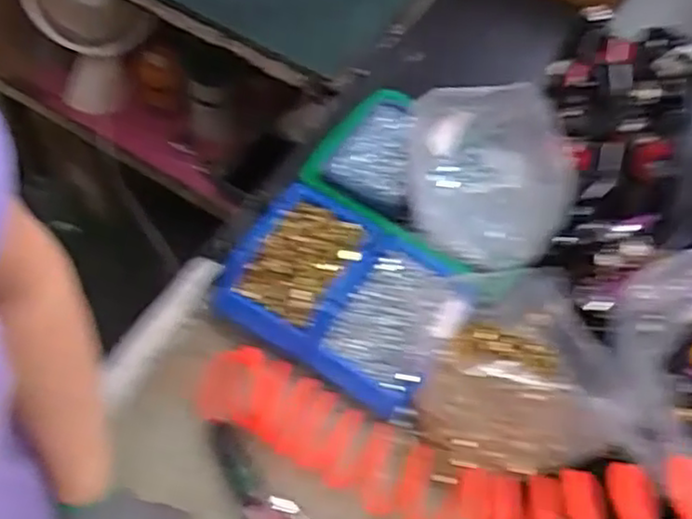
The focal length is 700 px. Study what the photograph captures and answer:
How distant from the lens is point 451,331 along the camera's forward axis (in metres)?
0.666

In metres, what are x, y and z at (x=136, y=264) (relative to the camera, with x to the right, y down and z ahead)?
(-0.444, 0.011, 1.471)

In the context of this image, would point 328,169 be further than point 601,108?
No

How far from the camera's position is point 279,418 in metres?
0.647

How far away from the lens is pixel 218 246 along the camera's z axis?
809 millimetres

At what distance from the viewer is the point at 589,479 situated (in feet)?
1.843

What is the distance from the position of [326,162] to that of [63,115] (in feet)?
2.641

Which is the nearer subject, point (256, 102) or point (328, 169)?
point (328, 169)

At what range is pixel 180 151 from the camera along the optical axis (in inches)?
50.31

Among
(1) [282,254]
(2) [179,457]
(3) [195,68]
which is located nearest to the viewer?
(2) [179,457]

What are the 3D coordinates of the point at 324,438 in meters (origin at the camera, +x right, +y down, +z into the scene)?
(-0.020, 0.165, 0.650)

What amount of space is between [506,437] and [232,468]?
0.807 feet

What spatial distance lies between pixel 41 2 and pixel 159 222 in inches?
18.21

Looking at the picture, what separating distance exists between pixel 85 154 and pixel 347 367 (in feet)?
3.102

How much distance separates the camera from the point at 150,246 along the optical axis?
1.453 meters

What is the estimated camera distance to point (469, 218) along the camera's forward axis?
72.1 cm

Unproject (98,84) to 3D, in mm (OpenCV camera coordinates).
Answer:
(-474, -335, 1327)

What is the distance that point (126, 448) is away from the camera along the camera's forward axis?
2.050ft

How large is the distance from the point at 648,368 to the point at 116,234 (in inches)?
43.91

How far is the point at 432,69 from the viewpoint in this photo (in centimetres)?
96.1

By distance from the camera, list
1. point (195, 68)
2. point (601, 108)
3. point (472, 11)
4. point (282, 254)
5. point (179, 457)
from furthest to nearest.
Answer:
point (195, 68) → point (472, 11) → point (601, 108) → point (282, 254) → point (179, 457)

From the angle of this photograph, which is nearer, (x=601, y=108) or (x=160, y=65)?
(x=601, y=108)

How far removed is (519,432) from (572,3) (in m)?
0.706
